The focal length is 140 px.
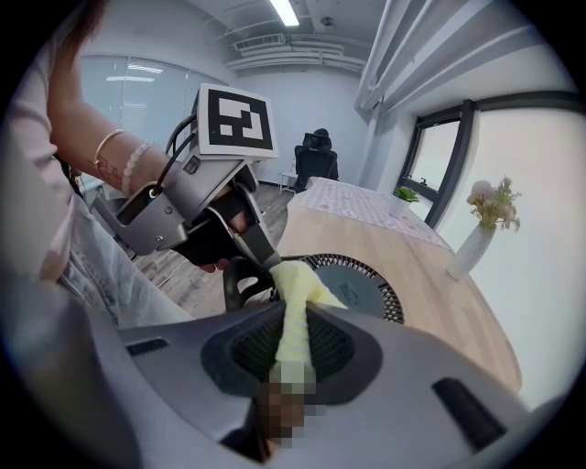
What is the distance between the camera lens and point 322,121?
2.360m

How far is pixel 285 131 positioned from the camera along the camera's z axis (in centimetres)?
266.0

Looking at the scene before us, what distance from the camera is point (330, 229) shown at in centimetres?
41.2

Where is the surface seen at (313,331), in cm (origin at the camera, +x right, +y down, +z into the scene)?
(1.3, 7.0, 8.9)

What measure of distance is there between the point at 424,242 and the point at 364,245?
338mm

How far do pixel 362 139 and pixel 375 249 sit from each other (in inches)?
118.59

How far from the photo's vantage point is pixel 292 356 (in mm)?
87

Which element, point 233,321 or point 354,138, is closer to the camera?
point 233,321

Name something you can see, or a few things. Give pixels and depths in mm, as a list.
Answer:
- fan (365, 291): 139 mm
- yellow cloth (302, 286): 109 mm

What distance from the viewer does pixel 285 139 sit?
2755mm

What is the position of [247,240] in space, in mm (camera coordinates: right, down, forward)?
(-43, 5, 120)

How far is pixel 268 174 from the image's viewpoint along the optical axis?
10.751 feet

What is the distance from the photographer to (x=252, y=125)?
0.283 feet

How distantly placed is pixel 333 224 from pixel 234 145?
0.398 meters

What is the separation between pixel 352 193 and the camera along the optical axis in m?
0.860

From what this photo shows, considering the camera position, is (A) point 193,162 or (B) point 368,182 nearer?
(A) point 193,162

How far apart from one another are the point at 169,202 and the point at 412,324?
360 millimetres

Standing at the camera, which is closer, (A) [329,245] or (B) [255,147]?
(B) [255,147]
